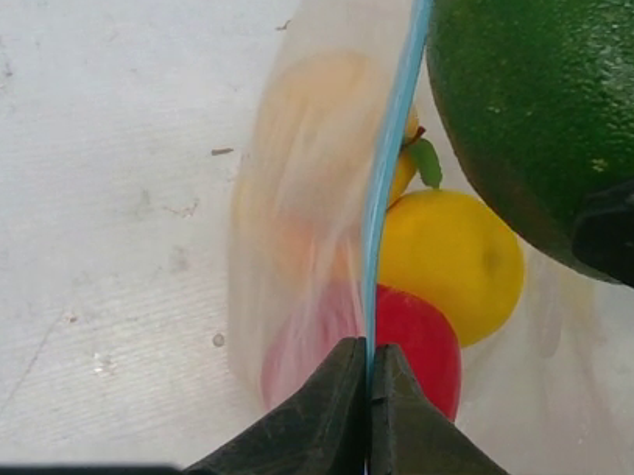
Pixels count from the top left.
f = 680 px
farther target (the point at <595, 273>, the point at <257, 318>):
The point at <257, 318>
distance the point at <181, 446> to the point at <10, 173>:
17.5 centimetres
viewer distance to the point at <167, 296>:
37.9 centimetres
the point at <139, 377> distance from viewpoint:
36.6 centimetres
